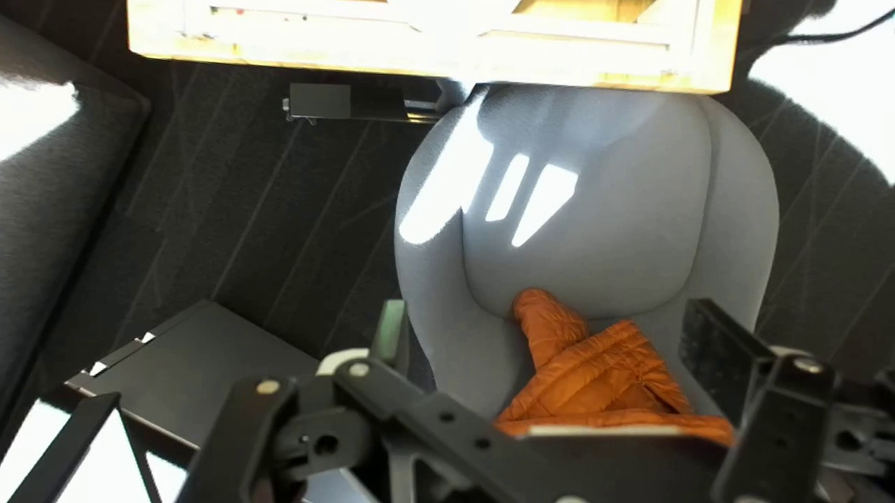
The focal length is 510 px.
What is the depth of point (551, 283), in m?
0.976
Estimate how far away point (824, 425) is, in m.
0.090
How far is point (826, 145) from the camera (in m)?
1.368
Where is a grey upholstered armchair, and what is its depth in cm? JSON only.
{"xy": [593, 210], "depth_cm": 94.1}
